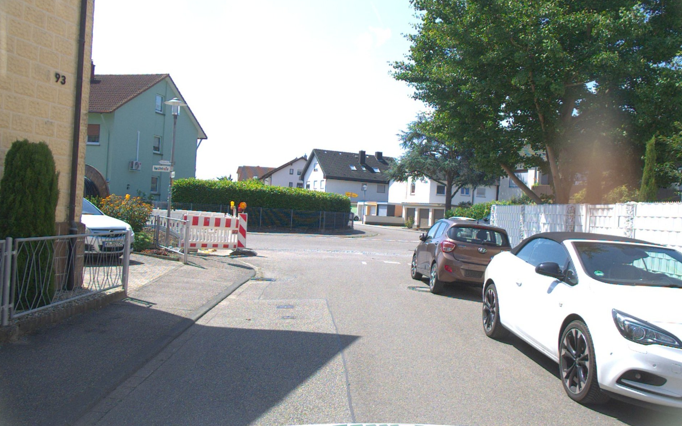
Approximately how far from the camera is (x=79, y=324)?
22.3 ft

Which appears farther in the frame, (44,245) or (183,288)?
(183,288)

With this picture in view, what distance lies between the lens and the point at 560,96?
13678 millimetres

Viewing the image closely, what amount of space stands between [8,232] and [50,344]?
1.90 metres

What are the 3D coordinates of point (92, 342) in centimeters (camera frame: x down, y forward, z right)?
(128, 608, -258)

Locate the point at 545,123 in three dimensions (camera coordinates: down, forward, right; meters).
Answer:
(-2.21, 15.03, 5.31)

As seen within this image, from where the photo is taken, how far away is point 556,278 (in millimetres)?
6059

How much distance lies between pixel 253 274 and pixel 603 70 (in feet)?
30.0

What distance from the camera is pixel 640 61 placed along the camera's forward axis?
1283cm

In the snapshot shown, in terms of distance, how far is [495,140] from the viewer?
17.5 metres

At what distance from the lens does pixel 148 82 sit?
40057 millimetres

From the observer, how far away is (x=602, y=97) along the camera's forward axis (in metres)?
16.1

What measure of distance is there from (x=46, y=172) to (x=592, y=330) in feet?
21.0

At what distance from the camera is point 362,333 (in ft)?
23.7

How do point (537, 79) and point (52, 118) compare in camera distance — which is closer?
point (52, 118)

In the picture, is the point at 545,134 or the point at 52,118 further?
the point at 545,134

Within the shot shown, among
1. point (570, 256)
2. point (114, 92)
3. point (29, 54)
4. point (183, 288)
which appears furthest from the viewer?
point (114, 92)

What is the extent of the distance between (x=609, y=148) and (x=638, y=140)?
690mm

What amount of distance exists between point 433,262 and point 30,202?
24.9 ft

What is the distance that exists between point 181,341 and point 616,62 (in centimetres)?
1119

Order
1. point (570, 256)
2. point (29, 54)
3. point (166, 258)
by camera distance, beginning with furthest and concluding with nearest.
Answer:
point (166, 258) → point (29, 54) → point (570, 256)

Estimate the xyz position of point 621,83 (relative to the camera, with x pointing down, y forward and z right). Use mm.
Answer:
(-3301, 15375, 7473)

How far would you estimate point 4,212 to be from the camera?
7161 millimetres
